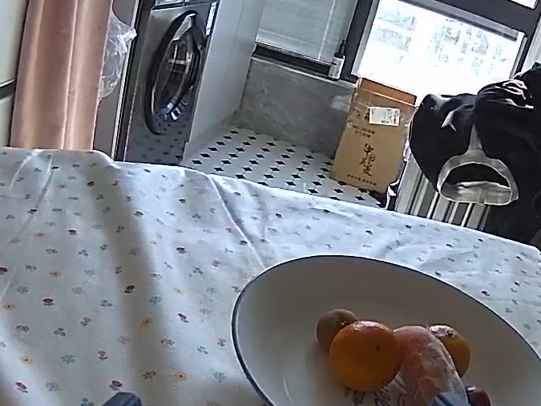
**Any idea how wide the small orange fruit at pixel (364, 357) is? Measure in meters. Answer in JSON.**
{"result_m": 0.043}

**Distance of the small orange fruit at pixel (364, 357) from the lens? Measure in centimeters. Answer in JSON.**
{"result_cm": 34.3}

